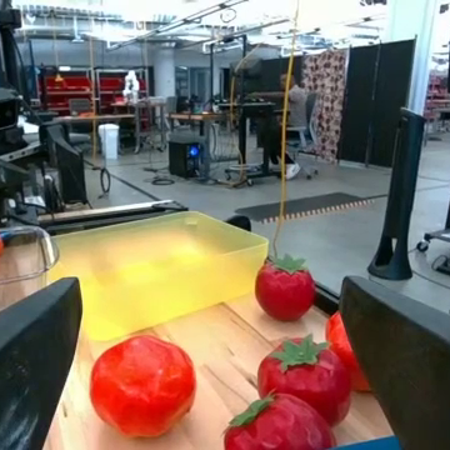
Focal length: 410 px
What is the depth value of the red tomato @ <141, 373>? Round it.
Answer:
28 cm.
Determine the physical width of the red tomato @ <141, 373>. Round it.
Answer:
7 cm.
